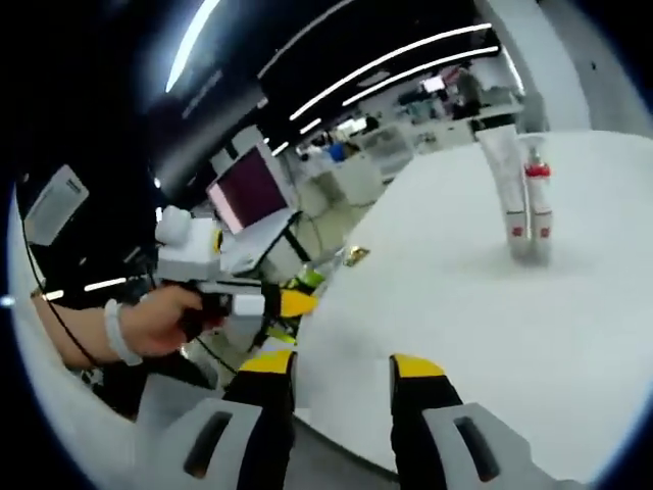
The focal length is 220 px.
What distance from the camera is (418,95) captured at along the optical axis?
3.45 meters

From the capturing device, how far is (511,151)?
0.19 m

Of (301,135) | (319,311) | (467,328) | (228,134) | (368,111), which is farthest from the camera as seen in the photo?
(301,135)

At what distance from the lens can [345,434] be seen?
185 mm

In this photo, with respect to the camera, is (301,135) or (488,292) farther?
(301,135)

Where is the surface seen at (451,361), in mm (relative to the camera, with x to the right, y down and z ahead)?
(125, 120, 199)

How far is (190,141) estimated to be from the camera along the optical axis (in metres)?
0.49

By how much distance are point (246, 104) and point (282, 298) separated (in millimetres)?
492

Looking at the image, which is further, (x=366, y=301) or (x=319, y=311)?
(x=319, y=311)

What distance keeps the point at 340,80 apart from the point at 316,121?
45.71 inches

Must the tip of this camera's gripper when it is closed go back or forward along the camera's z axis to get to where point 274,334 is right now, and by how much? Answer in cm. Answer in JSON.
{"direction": "forward", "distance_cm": 9.1}

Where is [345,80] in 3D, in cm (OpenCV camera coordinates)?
(10.5, -363.6, 338.2)

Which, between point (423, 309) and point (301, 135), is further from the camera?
point (301, 135)

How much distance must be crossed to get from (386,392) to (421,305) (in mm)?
134

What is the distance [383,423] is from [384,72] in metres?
5.02

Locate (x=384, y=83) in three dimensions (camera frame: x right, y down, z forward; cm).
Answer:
(92.4, -364.1, 341.4)

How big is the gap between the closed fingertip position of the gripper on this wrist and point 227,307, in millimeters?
142

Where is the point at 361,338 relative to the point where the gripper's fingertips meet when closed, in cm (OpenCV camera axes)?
(2.0, 6.6, 17.4)

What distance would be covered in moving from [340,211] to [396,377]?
3.34 meters

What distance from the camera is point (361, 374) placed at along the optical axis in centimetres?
24.9

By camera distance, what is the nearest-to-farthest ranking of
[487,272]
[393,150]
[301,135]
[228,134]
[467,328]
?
[467,328] → [487,272] → [228,134] → [393,150] → [301,135]

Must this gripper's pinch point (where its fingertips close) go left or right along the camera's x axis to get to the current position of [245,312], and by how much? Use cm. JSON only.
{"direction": "left", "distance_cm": 10.0}

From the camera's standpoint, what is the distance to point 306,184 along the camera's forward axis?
11.132 feet

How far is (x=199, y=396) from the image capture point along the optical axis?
190mm

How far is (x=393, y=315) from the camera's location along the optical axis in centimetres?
30.5

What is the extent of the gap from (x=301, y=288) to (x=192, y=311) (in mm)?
129

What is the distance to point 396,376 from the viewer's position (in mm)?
83
